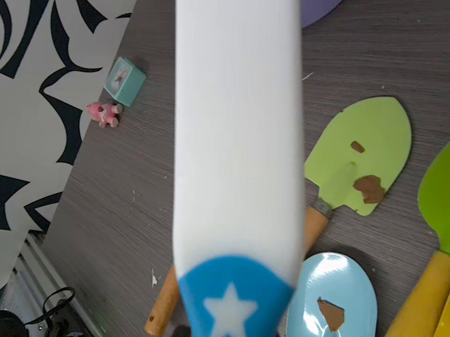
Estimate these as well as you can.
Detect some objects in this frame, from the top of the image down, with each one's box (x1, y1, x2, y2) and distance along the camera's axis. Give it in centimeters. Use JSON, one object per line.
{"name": "teal box", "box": [105, 57, 145, 106], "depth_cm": 50.7}
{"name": "green trowel", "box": [305, 97, 412, 254], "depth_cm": 28.0}
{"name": "pink toy figurine", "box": [87, 102, 123, 127], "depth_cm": 52.5}

